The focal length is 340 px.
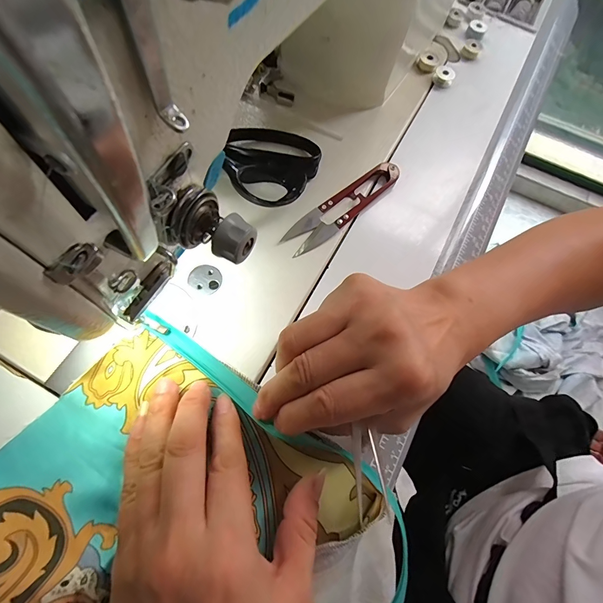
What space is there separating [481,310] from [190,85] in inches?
8.05

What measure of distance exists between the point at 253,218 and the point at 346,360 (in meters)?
0.147

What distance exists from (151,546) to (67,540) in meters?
0.074

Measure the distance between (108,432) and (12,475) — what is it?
0.054 m

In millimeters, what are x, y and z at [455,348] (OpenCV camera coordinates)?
(92, 28, 205)

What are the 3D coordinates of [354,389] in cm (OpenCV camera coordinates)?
(2.6, 4.3, 16.7)

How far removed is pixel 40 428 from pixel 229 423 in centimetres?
11.7

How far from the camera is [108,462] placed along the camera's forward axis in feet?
0.677

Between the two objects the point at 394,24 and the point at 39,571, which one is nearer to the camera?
the point at 39,571

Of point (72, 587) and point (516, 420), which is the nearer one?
point (72, 587)

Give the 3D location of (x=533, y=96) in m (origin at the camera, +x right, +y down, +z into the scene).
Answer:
(0.246, -0.217, 0.364)

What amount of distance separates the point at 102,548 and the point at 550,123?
1.495 m

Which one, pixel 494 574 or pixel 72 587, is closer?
pixel 72 587

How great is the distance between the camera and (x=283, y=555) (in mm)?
179

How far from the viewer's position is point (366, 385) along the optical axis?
16.6cm

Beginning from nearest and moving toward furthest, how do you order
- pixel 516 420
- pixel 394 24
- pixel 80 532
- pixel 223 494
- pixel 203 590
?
pixel 203 590, pixel 223 494, pixel 80 532, pixel 394 24, pixel 516 420

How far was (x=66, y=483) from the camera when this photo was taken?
7.89 inches

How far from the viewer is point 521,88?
36.1 cm

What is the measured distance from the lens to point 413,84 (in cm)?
35.1

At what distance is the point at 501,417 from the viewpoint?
40.6cm

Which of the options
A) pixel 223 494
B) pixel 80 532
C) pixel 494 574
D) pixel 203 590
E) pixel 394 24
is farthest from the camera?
pixel 494 574

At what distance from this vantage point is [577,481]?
37.8cm

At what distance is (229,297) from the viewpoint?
251 millimetres
